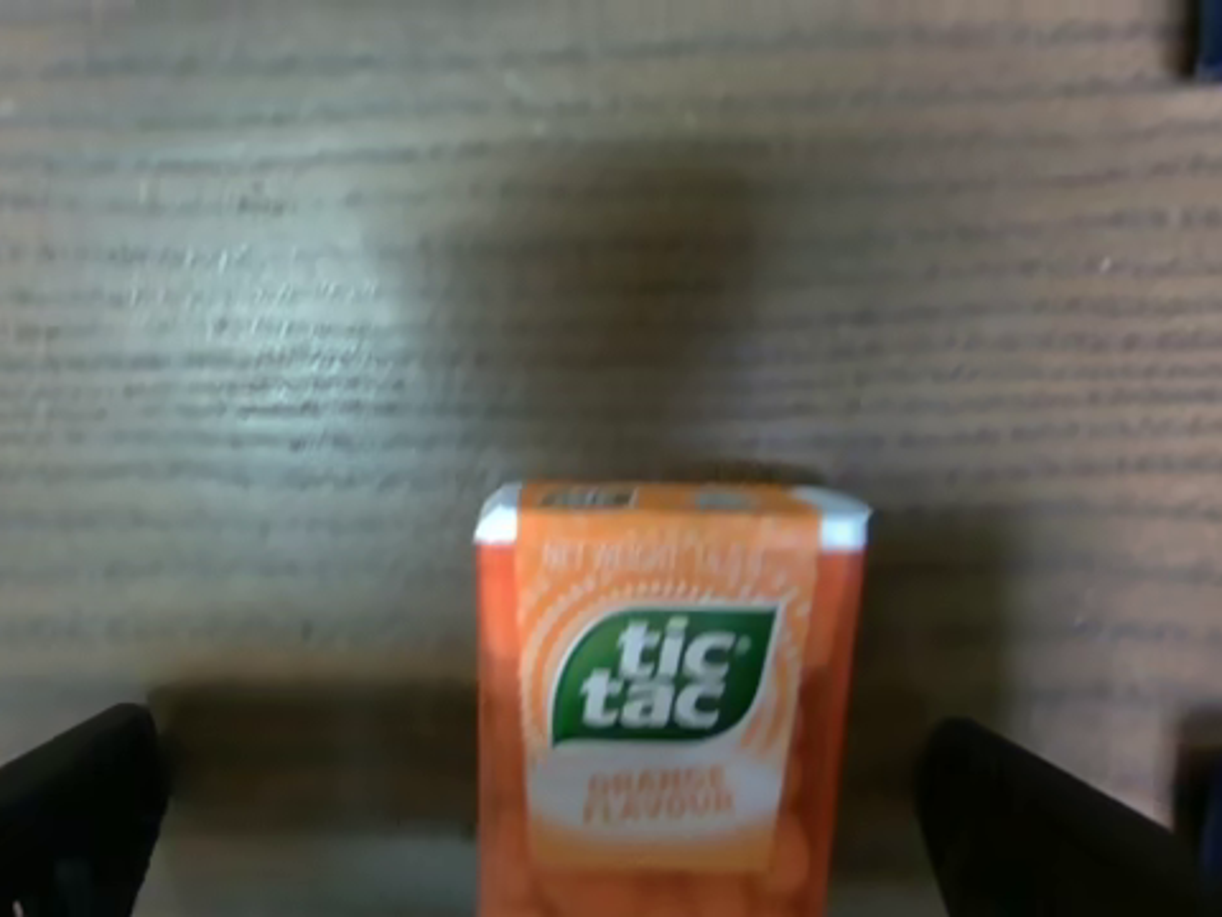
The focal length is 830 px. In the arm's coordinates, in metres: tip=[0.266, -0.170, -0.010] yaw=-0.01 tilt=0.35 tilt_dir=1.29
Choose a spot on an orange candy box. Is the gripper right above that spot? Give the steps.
Orange candy box: at (668, 701)
Spot straight below the gripper: (526, 766)
Error right in the image ~ 0.012 m
Error up in the image ~ 0.016 m
Image right, in the arm's axes = (cos(yaw), sin(yaw)) = (cos(-0.01), sin(-0.01)) = (1.000, -0.010)
Image up, in the arm's axes = (-sin(yaw), cos(yaw)) = (0.010, 1.000)
Move = error right * image right + error up * image up = 0.012 * (1.000, -0.010) + 0.016 * (0.010, 1.000) = (0.012, 0.016) m
New position = tip + move = (0.266, -0.170) + (0.012, 0.016) = (0.278, -0.154) m
Distance to move = sqrt(0.012**2 + 0.016**2) = 0.02000 m
Lined up (within 0.02 m)? 0.02000 >= 0.02, so no
